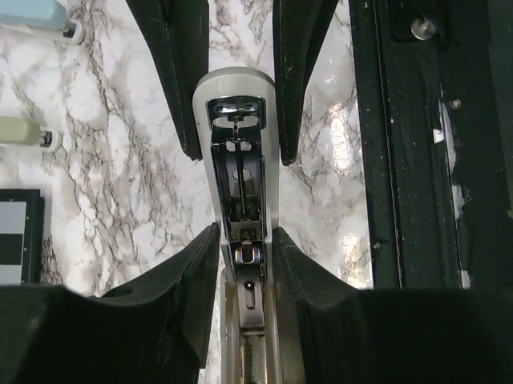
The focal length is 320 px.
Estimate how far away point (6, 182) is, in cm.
38.0
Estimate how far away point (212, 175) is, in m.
0.115
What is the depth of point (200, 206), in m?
0.367
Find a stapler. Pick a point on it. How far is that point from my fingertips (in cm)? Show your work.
Where the fingertips would meet: at (245, 235), depth ≈ 14.9 cm
Stapler: at (18, 131), depth ≈ 33.2 cm
Ahead = object depth − fingertip depth = 33.2 − 14.9 = 18.3 cm
Right of the fingertips ≈ -25.0 cm
Down from the fingertips ≈ -8.8 cm
Straight-line distance = √(ahead² + right² + down²) = √(18.3² + (-25.0)² + (-8.8)²) = 32.2 cm
